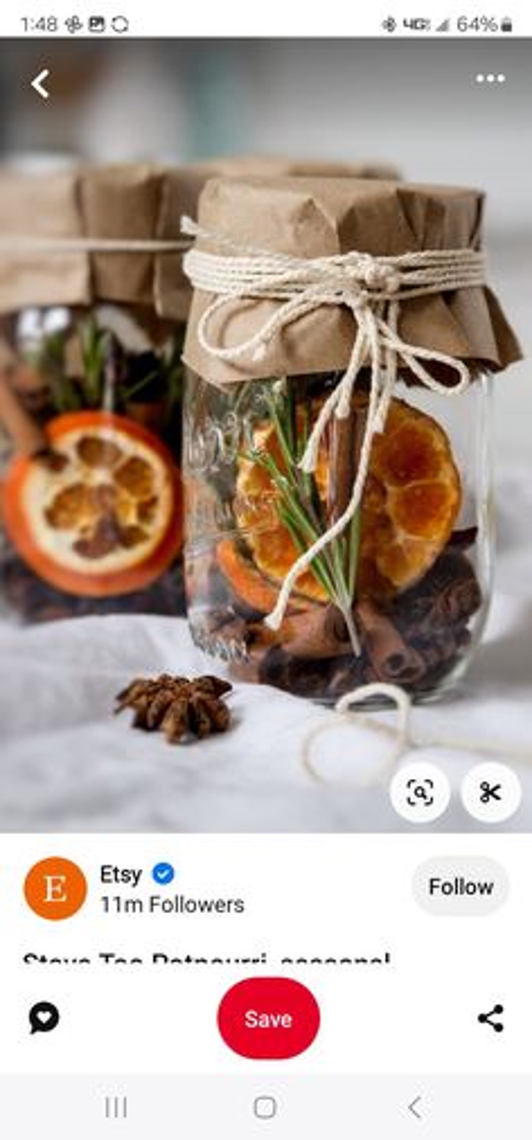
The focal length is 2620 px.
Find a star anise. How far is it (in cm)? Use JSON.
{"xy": [179, 706], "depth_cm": 68.2}
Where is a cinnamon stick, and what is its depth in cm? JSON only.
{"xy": [386, 647], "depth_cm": 68.4}
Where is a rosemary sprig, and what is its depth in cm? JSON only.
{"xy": [307, 501], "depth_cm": 67.5}
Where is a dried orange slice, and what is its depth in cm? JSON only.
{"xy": [384, 512], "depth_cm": 67.7}
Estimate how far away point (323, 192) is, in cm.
65.7
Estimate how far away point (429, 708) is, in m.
0.691
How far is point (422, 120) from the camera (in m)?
0.765
